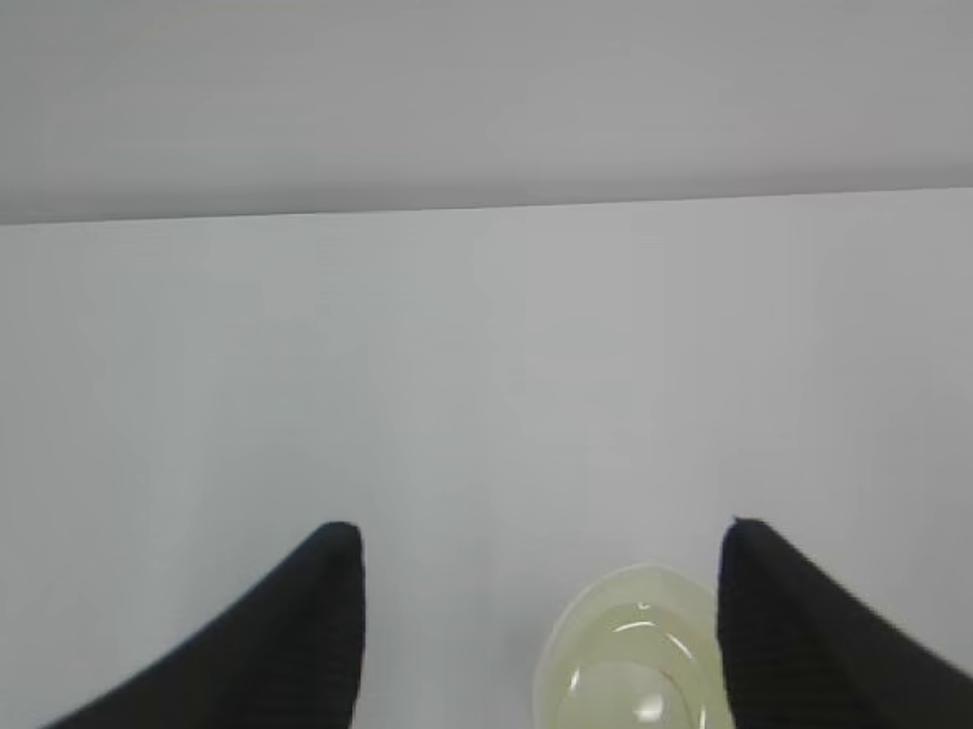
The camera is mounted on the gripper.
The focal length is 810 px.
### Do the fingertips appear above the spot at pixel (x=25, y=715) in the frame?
Yes.

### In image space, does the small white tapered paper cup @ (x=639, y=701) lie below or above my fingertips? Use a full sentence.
In the photo, the small white tapered paper cup @ (x=639, y=701) is below the fingertips.

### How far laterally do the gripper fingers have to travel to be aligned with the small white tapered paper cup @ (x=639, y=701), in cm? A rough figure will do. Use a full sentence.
The arm's lateral step to align the jaws with the small white tapered paper cup @ (x=639, y=701) is 4 cm to the right.

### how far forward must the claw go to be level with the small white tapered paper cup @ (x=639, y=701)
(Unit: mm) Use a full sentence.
The axial distance from the jaws to the small white tapered paper cup @ (x=639, y=701) is 144 mm.

